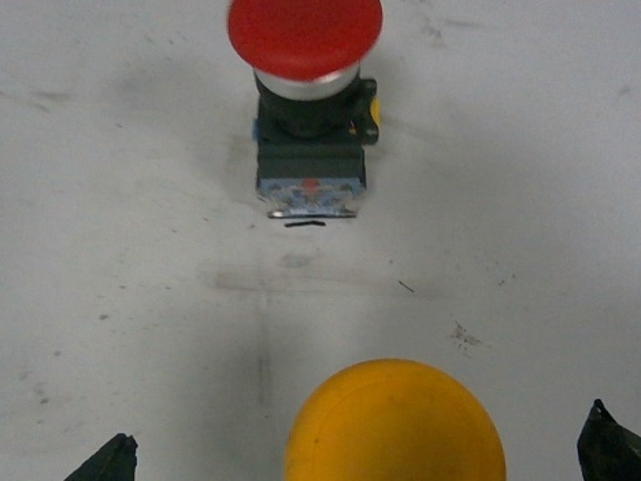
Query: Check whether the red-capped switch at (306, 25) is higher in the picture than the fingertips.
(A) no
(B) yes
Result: B
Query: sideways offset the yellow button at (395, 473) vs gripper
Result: Right by 0.9 cm.
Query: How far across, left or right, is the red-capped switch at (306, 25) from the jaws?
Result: Left by 0.5 cm.
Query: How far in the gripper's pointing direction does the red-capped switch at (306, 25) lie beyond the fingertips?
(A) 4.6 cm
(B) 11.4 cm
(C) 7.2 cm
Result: C
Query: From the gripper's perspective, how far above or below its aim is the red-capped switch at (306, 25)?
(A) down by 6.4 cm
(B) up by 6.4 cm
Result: B
